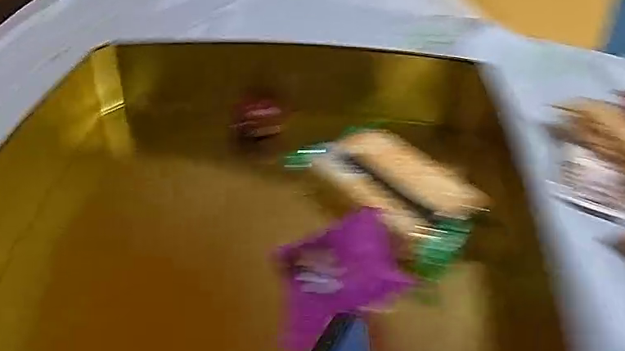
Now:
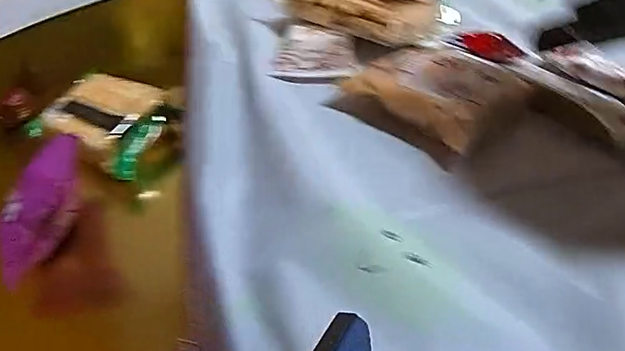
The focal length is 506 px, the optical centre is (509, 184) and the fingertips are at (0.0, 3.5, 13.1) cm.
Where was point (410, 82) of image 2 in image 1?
out of view
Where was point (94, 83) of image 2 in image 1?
[380, 145]
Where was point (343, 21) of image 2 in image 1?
[621, 159]
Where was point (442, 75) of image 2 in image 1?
out of view
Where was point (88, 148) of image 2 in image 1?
[398, 232]
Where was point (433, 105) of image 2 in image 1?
out of view
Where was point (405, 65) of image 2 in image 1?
out of view
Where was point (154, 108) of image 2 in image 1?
[473, 213]
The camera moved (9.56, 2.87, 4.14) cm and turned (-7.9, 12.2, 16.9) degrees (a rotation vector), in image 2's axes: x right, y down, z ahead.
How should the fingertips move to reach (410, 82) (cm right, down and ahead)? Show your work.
Match in image 1: out of view, so can't triangulate
Estimated depth ≈ 24.8 cm
Right of the camera ≈ -5.0 cm
Down from the camera ≈ -5.2 cm
From the fingertips = (right, down, depth) − fingertips = (-5.0, -5.2, 24.8) − (0.0, 3.5, 13.1) = (-5.0, -8.7, 11.7) cm
Between the fingers? no
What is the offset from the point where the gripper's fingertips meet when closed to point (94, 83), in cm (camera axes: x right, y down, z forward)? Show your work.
Match in image 1: (380, 145)
Lens distortion: too large to triangulate
Estimated depth ≈ 19.5 cm
Right of the camera ≈ -21.8 cm
Down from the camera ≈ -5.3 cm
From the fingertips = (right, down, depth) − fingertips = (-21.8, -5.3, 19.5) − (0.0, 3.5, 13.1) = (-21.8, -8.8, 6.4) cm
Between the fingers? no
